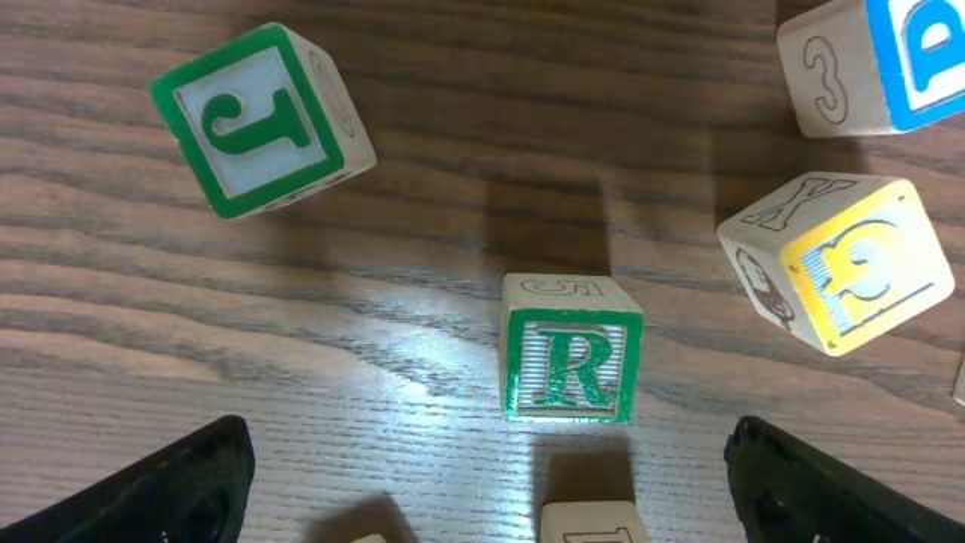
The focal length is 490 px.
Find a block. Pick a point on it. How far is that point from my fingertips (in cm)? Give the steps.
Where the fingertips would meet: at (481, 445), depth: about 9.5 cm
Block: at (833, 249), depth: about 10.3 cm
Ahead = object depth - fingertip depth = 10.3 - 9.5 = 0.8 cm
Right of the fingertips: about 7.4 cm
Down from the fingertips: about -3.8 cm
Straight-line distance = sqrt(ahead^2 + right^2 + down^2) = sqrt(0.8^2 + 7.4^2 + (-3.8)^2) = 8.4 cm
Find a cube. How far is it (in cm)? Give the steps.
Pixel: (570, 337)
Edges: (499, 346), (639, 351)
Size in pixels = sqrt((639 - 499)^2 + (351 - 346)^2) = 140 px
Real size: about 3.1 cm
Depth = focal length * real size / size in pixels = 490 * 3.1 / 140 = 10.8 cm
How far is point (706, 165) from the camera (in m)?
0.128
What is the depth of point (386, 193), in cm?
13.0
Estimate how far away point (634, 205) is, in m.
0.131
